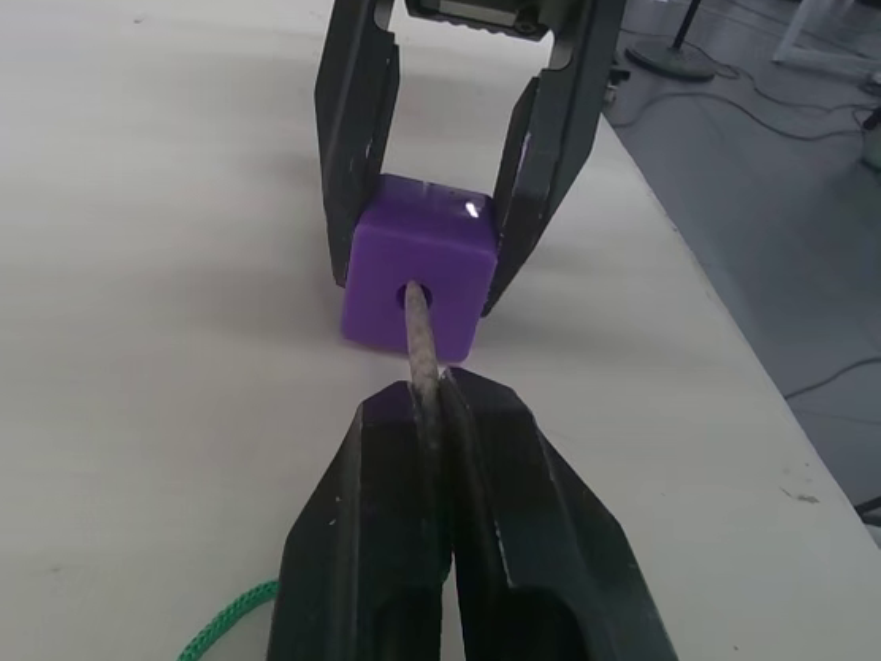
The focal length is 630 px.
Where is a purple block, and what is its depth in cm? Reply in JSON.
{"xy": [425, 233], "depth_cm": 12.7}
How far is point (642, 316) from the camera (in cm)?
16.7
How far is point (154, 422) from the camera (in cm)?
12.1
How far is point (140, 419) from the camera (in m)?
0.121
